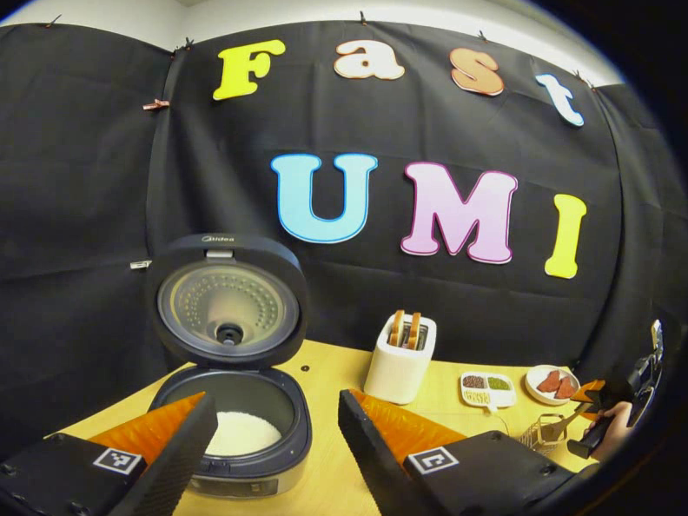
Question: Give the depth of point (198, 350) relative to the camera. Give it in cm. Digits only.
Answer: 37.7

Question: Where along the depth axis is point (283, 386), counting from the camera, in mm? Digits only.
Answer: 382

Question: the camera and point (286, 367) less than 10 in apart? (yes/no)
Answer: No

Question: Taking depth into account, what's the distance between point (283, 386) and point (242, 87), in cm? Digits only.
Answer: 108.4

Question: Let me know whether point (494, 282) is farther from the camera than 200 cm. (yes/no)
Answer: No

